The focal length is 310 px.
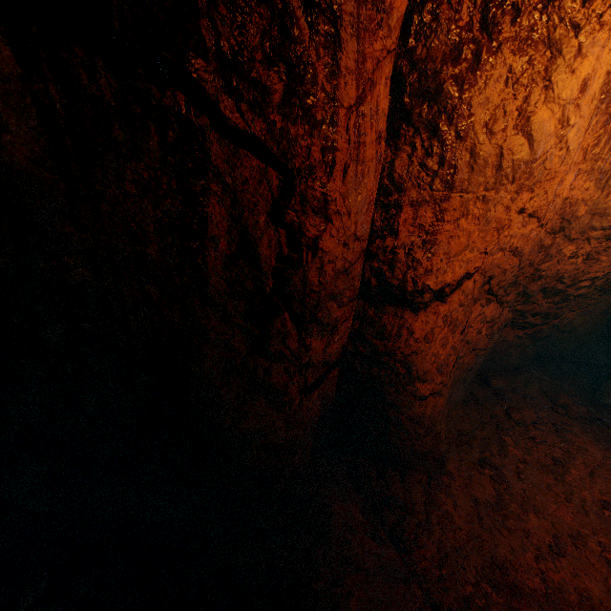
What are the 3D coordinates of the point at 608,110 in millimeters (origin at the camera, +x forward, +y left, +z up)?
(2811, -2789, 1796)

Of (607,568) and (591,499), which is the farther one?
(591,499)

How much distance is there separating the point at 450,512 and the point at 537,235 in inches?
115

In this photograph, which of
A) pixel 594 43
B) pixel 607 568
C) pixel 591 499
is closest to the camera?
pixel 594 43

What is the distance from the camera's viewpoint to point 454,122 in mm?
2230

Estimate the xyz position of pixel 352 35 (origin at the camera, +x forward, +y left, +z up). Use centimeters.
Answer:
(171, -26, 151)

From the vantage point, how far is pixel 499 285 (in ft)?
11.7

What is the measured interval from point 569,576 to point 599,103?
4.01 m

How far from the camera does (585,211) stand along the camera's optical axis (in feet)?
11.3

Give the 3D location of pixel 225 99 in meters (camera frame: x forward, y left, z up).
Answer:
(1.51, 0.39, 1.02)

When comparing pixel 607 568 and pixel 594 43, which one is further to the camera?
pixel 607 568

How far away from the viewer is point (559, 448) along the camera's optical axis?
3652 millimetres

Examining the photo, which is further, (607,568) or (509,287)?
(509,287)

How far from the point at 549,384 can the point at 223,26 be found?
242 inches

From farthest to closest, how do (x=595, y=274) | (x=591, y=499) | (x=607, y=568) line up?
(x=595, y=274) > (x=591, y=499) > (x=607, y=568)

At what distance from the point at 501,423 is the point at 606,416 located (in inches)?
70.1

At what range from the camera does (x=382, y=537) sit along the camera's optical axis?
259 centimetres

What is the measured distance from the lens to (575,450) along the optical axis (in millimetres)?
3629

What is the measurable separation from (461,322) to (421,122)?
2052mm

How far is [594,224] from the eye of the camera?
3.57 meters

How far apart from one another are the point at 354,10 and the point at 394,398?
115 inches

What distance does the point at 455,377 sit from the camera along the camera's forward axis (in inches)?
152

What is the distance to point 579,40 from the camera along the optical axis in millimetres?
2154
